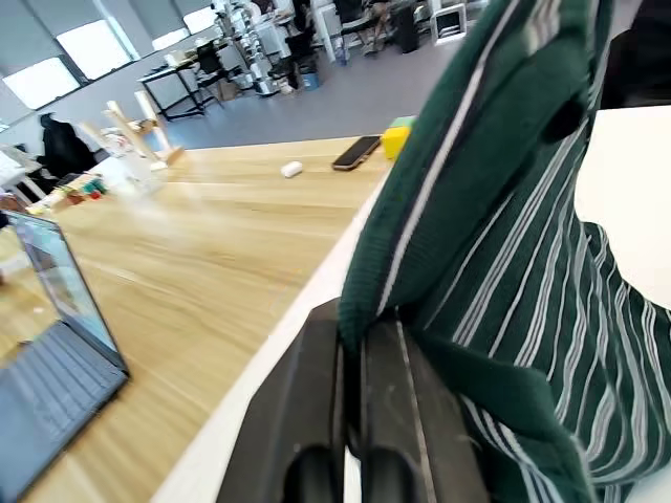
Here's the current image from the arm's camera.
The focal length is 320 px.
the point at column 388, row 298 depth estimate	0.075 metres.
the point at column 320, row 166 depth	0.731 metres.
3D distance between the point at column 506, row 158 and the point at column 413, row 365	0.060 metres.
